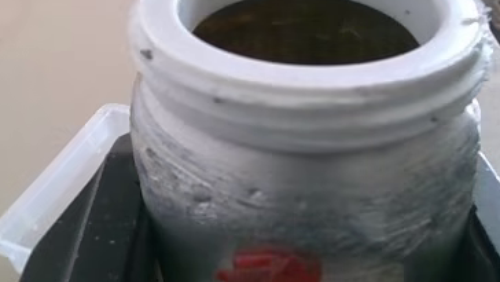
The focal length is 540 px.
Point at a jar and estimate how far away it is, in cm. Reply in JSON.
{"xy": [269, 129], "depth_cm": 5.2}
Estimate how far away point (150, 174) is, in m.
0.063
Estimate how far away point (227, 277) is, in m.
0.062
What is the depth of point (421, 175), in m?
0.057
